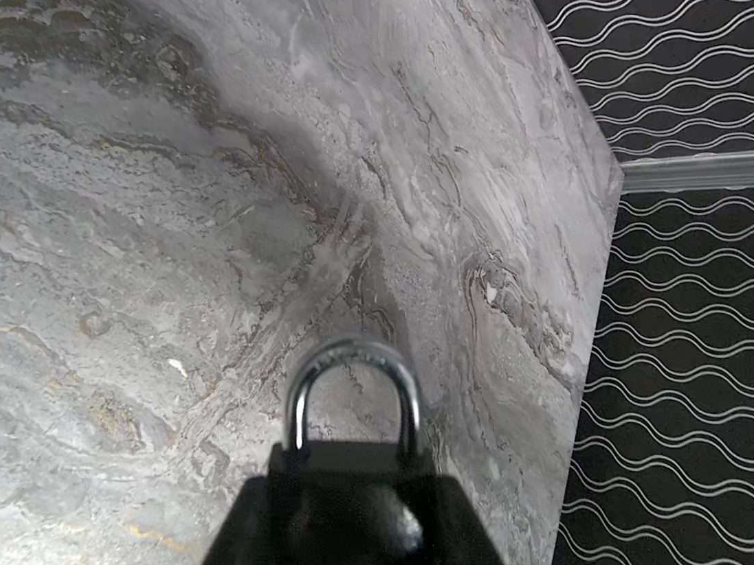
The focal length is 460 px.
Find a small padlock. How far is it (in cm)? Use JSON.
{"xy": [350, 491], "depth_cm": 8.2}
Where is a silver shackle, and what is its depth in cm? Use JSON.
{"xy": [350, 351], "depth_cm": 8.7}
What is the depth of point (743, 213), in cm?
66.5
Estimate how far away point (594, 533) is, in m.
0.619
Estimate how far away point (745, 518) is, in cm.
52.8
